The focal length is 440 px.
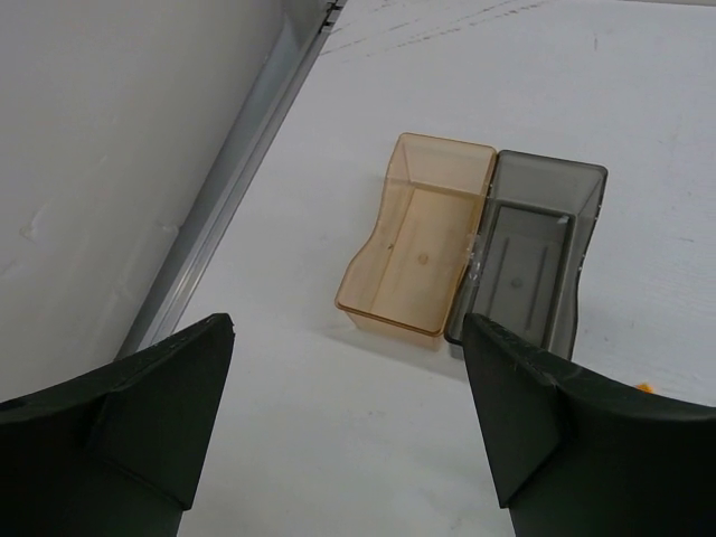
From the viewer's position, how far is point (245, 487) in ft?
1.106

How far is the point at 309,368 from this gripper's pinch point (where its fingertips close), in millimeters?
227

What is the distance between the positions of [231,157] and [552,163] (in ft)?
1.268

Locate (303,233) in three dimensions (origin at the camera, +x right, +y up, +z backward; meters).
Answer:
(-0.055, 0.040, -0.419)

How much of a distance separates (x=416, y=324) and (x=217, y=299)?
7.34 inches

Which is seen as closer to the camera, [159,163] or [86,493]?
[86,493]

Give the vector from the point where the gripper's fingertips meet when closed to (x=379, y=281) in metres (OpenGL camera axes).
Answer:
(0.022, 0.010, -0.234)

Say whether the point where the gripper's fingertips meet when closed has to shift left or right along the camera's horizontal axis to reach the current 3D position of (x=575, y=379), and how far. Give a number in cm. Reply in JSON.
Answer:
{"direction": "right", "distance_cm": 4.8}

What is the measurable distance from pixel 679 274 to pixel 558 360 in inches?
12.56

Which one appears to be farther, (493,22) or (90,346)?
(493,22)

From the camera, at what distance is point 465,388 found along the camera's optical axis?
33.7 cm

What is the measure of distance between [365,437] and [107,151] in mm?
338

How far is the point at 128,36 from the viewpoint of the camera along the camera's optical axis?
0.385m

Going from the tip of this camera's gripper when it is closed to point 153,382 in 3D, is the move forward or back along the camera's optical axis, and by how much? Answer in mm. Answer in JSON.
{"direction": "back", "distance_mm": 53}

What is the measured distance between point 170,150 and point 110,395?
44.9cm

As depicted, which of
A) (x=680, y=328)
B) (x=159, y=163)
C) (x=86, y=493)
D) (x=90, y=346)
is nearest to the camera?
(x=86, y=493)

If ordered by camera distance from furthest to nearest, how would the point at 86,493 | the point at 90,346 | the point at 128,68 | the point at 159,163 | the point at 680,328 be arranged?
the point at 159,163
the point at 90,346
the point at 128,68
the point at 680,328
the point at 86,493

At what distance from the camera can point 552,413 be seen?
8.0cm

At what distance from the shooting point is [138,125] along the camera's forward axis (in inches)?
16.55

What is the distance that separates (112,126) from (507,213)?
364 mm

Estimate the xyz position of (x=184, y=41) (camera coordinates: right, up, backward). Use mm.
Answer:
(-183, 240, -447)

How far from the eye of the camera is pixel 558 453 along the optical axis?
0.078m

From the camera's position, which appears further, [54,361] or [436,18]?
[436,18]

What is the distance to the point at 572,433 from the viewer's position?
0.239 ft

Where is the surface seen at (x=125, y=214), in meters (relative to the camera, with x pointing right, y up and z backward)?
(-0.235, 0.060, -0.434)

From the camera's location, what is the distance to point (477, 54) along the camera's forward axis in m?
0.469

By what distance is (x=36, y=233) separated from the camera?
35.0 centimetres
